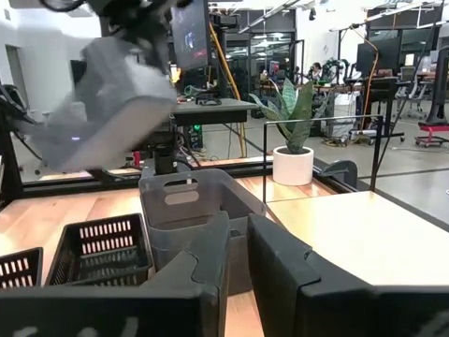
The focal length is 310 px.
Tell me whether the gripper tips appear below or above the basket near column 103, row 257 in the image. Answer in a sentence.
The gripper tips appear above the basket near column 103, row 257 in the image.
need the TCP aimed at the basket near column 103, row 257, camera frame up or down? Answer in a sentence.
Go down to aim at the basket near column 103, row 257.
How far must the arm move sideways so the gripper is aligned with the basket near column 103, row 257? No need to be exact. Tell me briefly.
Something like 17 centimetres to the left.
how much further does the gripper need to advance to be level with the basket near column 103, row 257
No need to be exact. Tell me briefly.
28 centimetres or so.
